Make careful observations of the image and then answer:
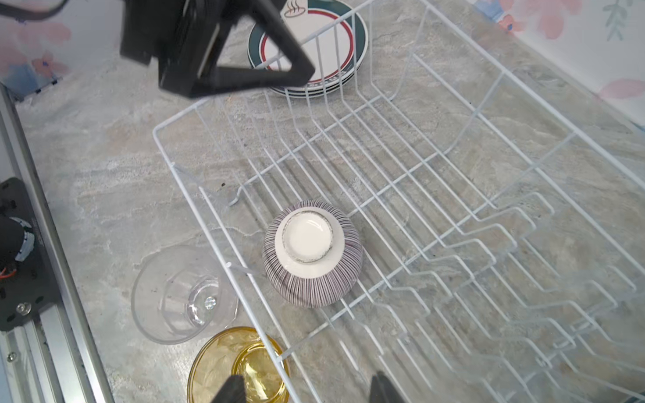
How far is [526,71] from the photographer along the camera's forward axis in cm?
46.4

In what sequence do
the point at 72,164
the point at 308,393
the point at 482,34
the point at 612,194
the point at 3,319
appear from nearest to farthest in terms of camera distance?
the point at 308,393 → the point at 3,319 → the point at 612,194 → the point at 72,164 → the point at 482,34

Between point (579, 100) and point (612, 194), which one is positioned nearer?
point (612, 194)

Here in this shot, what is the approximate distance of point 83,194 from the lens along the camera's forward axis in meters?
0.396

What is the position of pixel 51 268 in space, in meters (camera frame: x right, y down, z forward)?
(-0.347, 0.080, 0.353)

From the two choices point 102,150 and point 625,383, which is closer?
point 625,383

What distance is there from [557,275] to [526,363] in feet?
0.333

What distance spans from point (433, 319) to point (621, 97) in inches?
15.97

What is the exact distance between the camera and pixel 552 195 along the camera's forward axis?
1.260 feet

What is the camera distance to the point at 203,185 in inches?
15.68

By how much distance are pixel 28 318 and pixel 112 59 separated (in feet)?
1.298

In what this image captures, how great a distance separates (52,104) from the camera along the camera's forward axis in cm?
46.3

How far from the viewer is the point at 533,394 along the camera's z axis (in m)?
0.296

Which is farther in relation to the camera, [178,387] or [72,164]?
[72,164]

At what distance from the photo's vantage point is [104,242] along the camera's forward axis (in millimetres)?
367

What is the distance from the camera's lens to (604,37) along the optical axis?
1.409 feet

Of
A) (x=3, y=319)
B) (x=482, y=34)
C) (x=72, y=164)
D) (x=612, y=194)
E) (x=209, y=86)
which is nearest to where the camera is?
(x=209, y=86)

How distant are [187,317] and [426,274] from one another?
283 millimetres

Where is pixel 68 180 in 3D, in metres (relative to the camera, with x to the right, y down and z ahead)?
(-0.363, -0.027, 0.405)

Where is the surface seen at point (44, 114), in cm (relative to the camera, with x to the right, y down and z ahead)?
(-44.2, -12.8, 45.4)

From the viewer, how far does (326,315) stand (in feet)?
1.074

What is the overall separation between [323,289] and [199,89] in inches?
7.87

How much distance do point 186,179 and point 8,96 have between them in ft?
1.234
